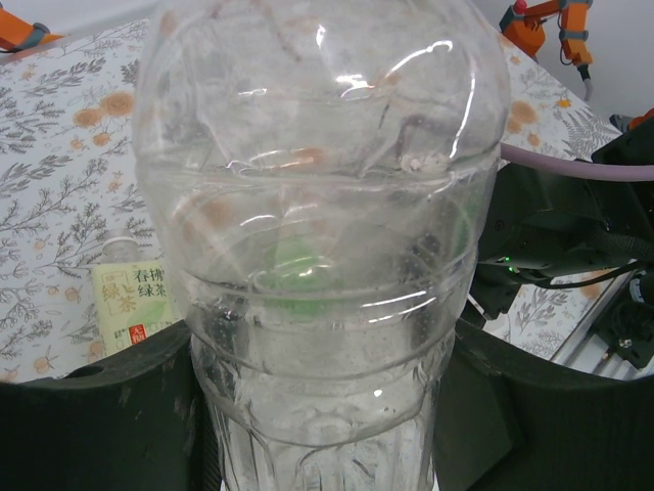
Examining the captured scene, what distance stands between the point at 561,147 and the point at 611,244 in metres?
0.45

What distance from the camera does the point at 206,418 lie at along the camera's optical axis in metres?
0.11

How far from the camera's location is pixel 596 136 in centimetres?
63.4

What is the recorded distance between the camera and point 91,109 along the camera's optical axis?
19.53 inches

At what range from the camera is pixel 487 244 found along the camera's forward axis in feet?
0.80

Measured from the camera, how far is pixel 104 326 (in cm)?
34.0

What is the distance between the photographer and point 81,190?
1.468ft

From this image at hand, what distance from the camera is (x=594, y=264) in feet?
0.83

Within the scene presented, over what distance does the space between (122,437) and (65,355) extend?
1.254ft

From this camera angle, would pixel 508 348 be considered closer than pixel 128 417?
No

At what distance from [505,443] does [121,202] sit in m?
0.47

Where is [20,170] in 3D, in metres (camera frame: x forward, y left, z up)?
(0.446, 0.340, 0.086)

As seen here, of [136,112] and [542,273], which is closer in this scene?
[542,273]

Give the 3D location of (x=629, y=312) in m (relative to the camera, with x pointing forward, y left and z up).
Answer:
(0.487, -0.377, -0.081)

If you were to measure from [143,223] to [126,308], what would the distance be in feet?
0.42

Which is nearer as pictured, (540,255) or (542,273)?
(540,255)

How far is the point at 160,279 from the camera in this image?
38.2cm
